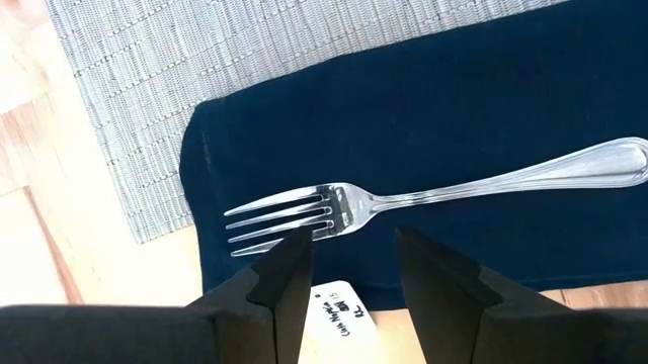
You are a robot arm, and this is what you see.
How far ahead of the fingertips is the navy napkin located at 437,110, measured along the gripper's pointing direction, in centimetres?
6.0 cm
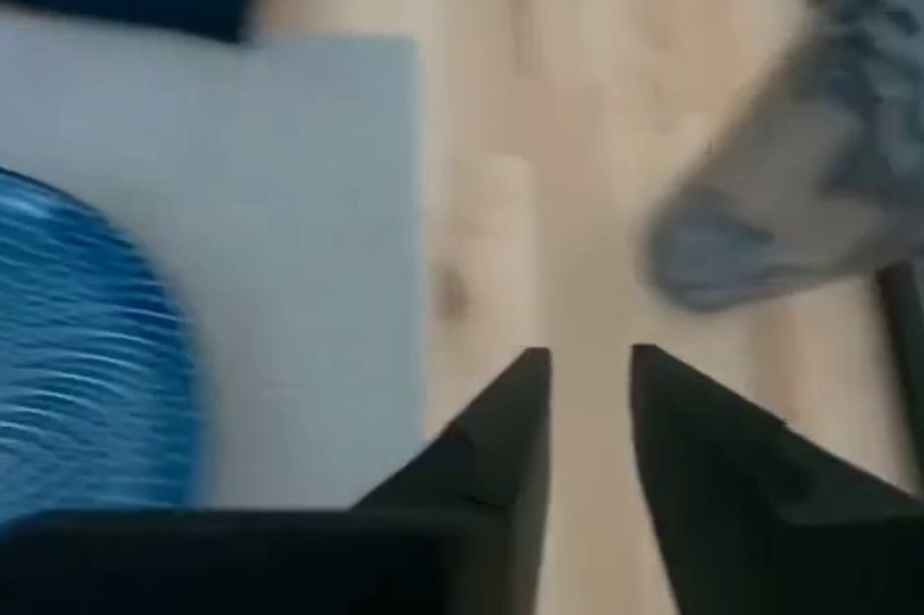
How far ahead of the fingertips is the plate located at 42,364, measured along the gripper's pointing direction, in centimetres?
11.1 cm
